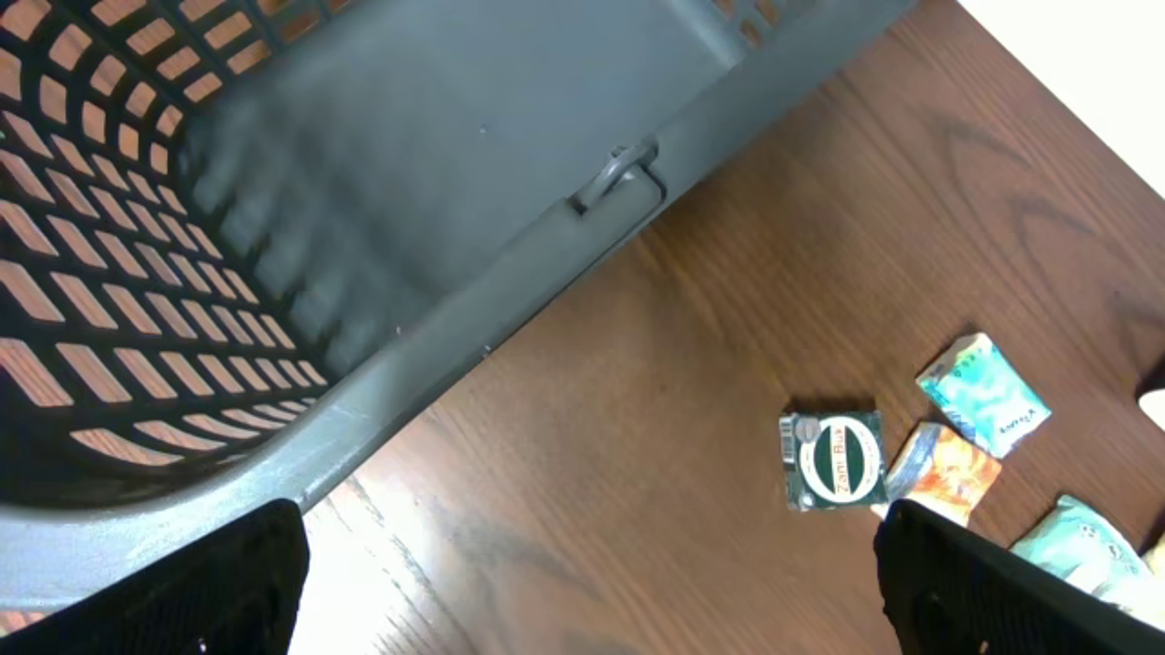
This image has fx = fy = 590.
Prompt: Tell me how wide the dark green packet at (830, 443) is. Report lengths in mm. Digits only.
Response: 67

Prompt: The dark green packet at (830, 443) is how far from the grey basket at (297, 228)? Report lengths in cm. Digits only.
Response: 37.2

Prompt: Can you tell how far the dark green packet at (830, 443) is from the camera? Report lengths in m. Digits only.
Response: 0.390

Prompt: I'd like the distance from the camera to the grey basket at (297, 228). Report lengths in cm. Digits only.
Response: 37.3

